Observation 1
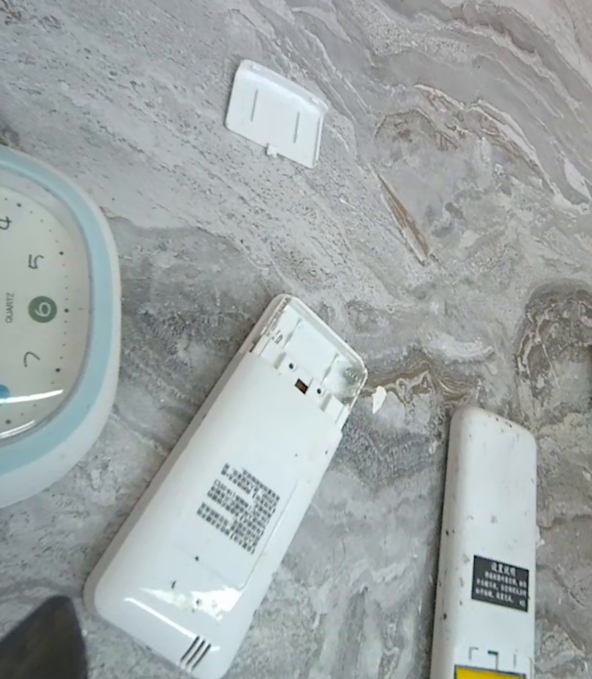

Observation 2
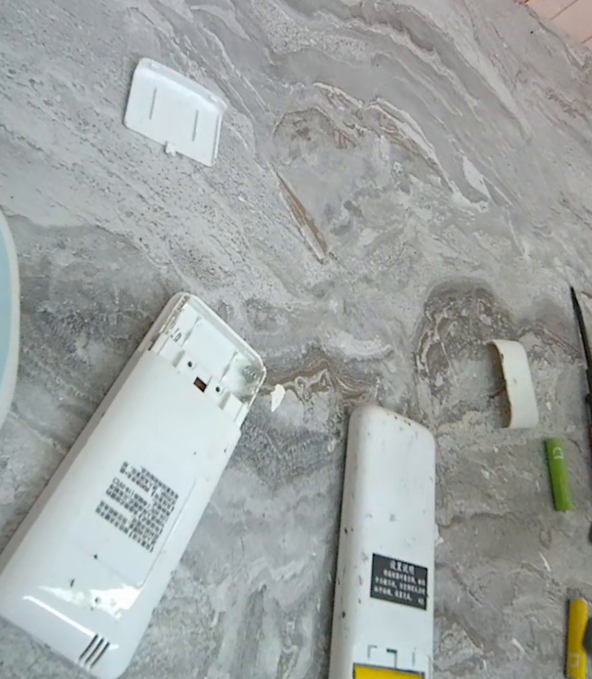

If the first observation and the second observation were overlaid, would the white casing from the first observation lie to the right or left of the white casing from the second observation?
right
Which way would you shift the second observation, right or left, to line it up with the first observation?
right
